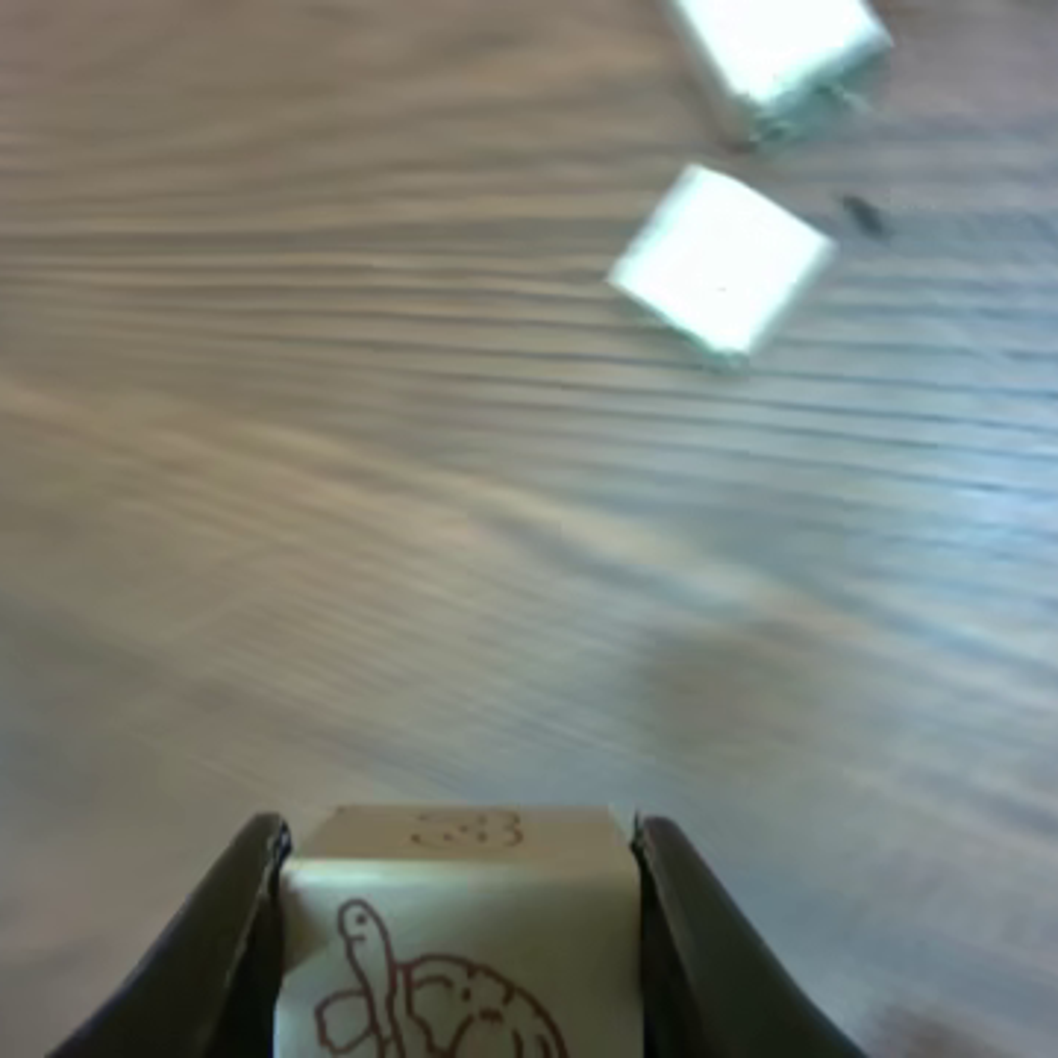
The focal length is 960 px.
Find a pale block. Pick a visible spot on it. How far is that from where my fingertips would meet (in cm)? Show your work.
Where the fingertips would meet: pixel (456, 874), depth ≈ 9.5 cm
Pale block: pixel (456, 906), depth ≈ 8.3 cm
Ahead = object depth - fingertip depth = 8.3 - 9.5 = -1.2 cm
Right of the fingertips ≈ 0.0 cm
Down from the fingertips ≈ -0.1 cm
Straight-line distance = √(ahead² + right² + down²) = √((-1.2)² + 0.0² + (-0.1)²) = 1.2 cm
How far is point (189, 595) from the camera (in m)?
0.278
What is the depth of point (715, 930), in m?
0.072
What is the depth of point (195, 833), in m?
0.273
